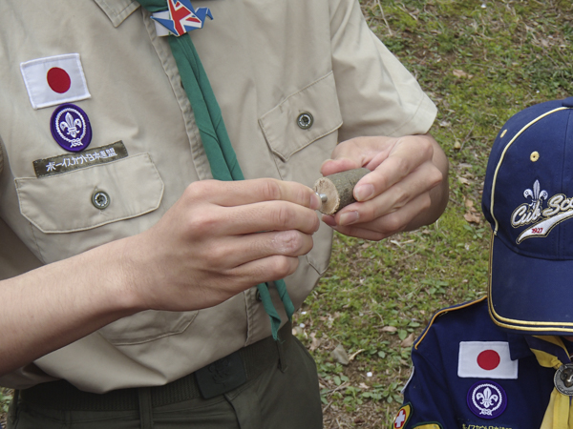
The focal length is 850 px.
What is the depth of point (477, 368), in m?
0.98
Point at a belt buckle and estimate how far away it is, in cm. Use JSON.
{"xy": [221, 376], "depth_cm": 83.4}
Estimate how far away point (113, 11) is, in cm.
73.6
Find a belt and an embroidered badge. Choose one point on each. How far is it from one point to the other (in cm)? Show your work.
Belt: pixel (170, 391), depth ≈ 81.9 cm
Embroidered badge: pixel (79, 159), depth ≈ 74.7 cm
Offset in the image plane ≈ 23.0 cm
Depth offset = 81.9 − 74.7 = 7.2 cm
Total distance = √(offset in the image plane² + depth offset²) = √(23.0² + 7.2²) = 24.1 cm
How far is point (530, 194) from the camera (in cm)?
88.7
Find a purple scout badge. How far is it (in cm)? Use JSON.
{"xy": [71, 128], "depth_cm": 73.5}
